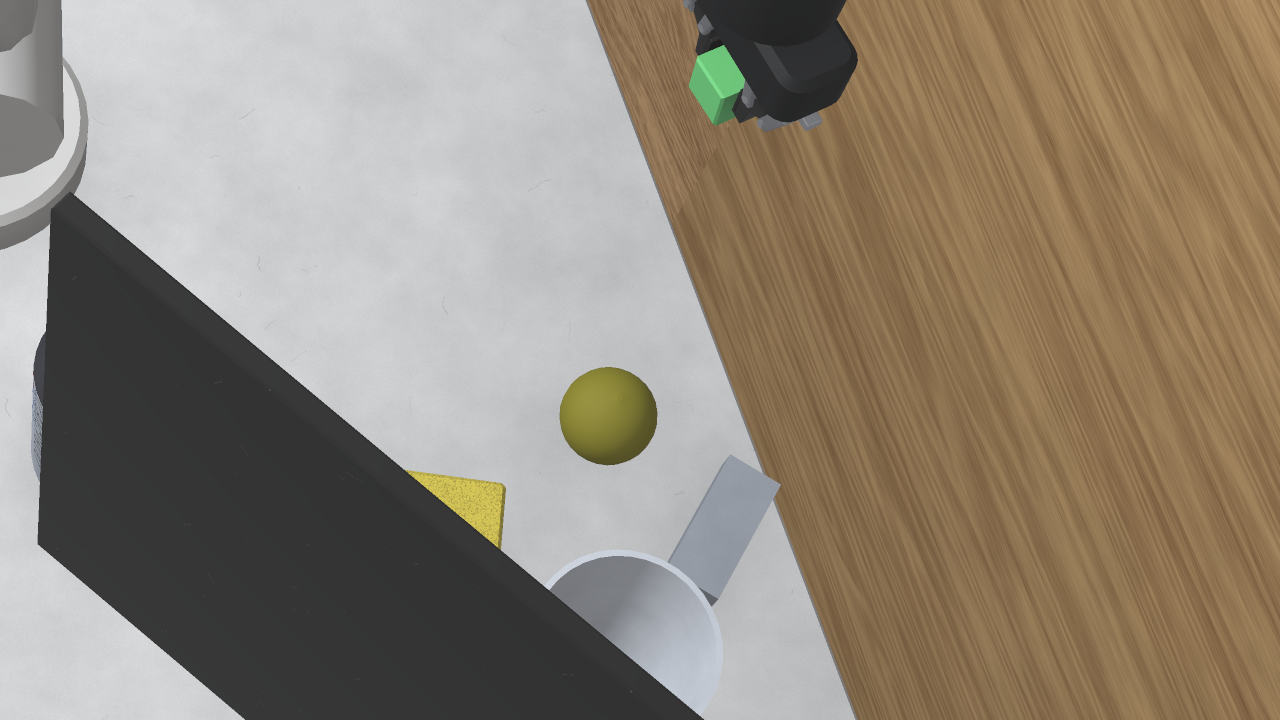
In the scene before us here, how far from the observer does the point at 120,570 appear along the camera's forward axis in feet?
3.114

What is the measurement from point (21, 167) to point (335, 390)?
0.190 meters

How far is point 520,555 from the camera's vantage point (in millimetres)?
1208

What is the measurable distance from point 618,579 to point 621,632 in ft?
0.171

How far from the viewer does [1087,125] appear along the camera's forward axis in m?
1.558

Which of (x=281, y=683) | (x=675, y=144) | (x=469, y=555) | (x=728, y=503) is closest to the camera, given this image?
(x=469, y=555)

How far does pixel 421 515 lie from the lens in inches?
27.71

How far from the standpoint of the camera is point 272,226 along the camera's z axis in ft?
4.079

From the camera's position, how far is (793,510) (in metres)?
2.163

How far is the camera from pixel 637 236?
4.233 ft

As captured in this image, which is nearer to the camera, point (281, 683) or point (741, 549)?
point (281, 683)

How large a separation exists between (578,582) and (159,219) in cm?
29.6

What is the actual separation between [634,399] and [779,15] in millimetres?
210

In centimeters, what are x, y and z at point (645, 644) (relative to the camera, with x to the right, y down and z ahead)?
(0.3, 13.5, 116.3)

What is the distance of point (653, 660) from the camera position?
3.815 feet

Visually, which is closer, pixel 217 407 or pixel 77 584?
pixel 217 407

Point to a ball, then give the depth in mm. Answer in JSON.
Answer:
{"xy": [608, 416], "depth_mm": 1196}

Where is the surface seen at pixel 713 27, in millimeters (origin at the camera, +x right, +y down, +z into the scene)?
(35, -159, 1173)
